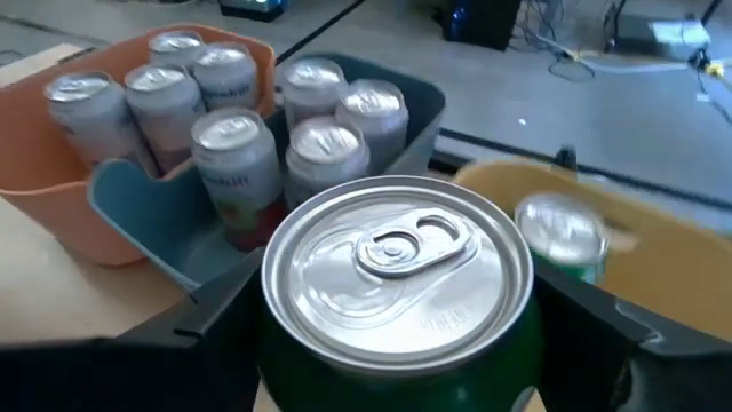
**Question:** How far back from the lens is the green can at <398, 300>?
**Answer:** 7.7 cm

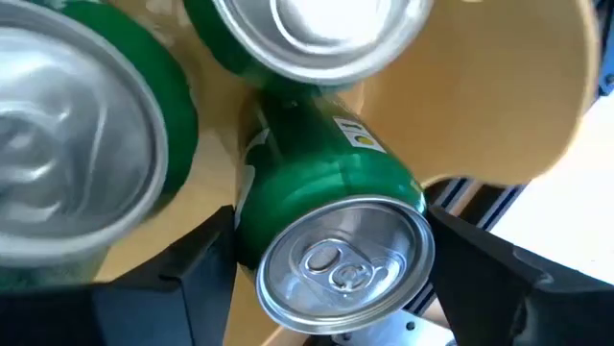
**Question:** How far back from the lens is the green soda can at <321, 207>?
**Answer:** 8.3 cm

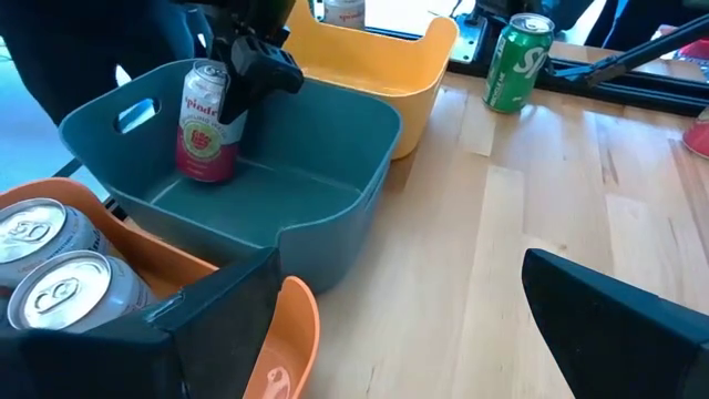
**Question:** How far back from the lens is the surface at <213, 128>?
**Answer:** 36.3 cm

